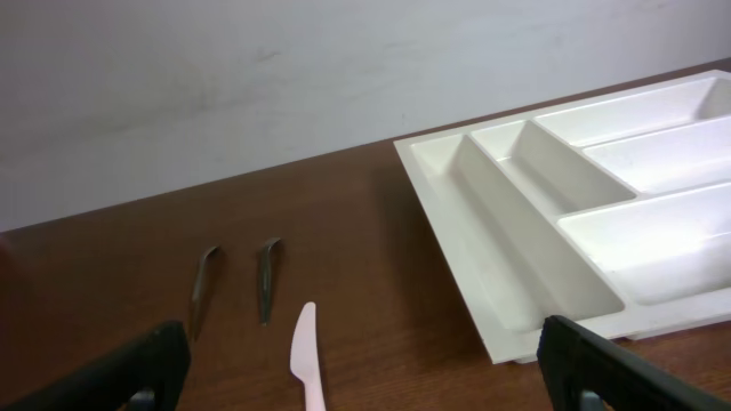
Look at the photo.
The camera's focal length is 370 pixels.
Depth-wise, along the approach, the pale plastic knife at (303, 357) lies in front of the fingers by 5.4 inches.
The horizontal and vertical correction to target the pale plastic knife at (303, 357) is 1.9 inches left and 6.4 inches down.
